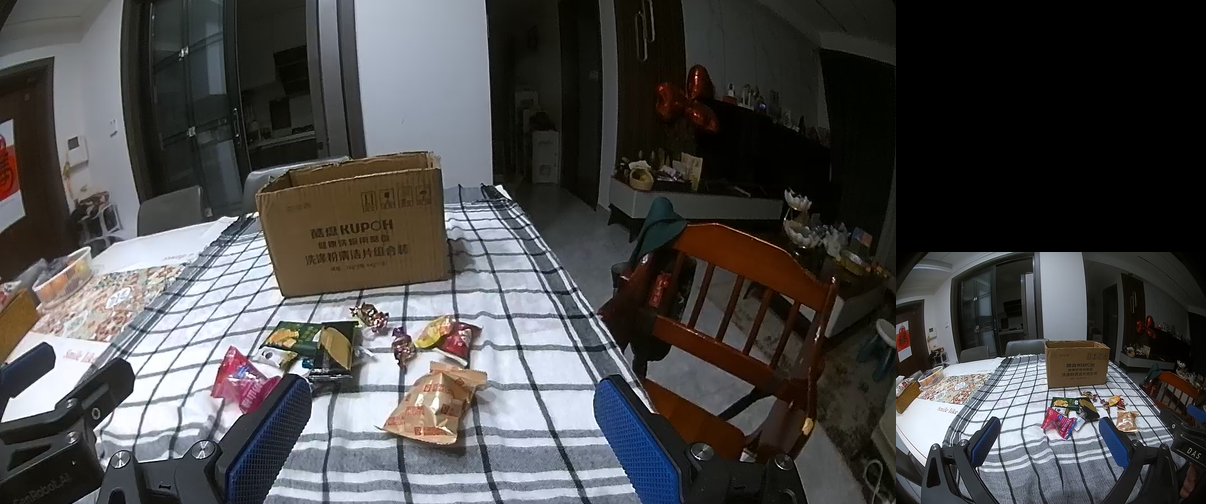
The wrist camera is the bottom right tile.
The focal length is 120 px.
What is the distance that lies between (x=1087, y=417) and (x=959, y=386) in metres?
0.623

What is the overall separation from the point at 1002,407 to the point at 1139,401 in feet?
1.583

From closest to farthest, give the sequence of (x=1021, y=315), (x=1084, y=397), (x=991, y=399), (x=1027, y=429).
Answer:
(x=1027, y=429)
(x=1084, y=397)
(x=991, y=399)
(x=1021, y=315)

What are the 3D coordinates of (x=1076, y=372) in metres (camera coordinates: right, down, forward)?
(0.096, -0.042, 0.417)

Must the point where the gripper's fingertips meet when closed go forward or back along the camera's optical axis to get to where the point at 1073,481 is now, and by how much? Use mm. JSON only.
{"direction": "forward", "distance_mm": 32}

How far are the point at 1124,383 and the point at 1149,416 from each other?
0.695 ft

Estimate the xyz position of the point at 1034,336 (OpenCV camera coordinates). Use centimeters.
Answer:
(-22.6, -69.4, 163.7)

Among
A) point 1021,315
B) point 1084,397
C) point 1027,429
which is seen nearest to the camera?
point 1027,429

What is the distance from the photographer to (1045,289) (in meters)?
1.190

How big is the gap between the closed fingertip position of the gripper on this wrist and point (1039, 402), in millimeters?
251

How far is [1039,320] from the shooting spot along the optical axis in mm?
1421

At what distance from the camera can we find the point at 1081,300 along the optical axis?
125.3cm

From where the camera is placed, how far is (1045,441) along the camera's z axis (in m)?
0.239

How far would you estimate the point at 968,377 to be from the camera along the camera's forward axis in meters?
0.593

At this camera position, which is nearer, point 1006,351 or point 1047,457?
point 1047,457

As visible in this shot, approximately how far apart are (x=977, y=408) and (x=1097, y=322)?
3991 mm

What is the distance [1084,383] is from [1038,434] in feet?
0.884

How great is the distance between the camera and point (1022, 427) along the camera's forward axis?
29.0 cm

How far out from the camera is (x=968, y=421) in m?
0.297

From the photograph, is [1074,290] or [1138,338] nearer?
[1074,290]

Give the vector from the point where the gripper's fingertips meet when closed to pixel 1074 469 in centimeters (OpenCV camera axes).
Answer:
(4.9, 13.0, 5.5)

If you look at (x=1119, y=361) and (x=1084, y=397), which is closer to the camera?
(x=1084, y=397)

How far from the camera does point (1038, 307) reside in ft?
4.381

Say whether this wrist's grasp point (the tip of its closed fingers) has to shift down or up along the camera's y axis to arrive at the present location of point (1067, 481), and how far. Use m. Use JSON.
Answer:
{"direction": "down", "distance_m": 0.144}

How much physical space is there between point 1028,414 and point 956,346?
2.134 metres

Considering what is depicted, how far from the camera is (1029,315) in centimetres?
153.2

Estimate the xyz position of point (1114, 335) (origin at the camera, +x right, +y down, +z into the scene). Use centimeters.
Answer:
(165.8, -125.1, 254.4)
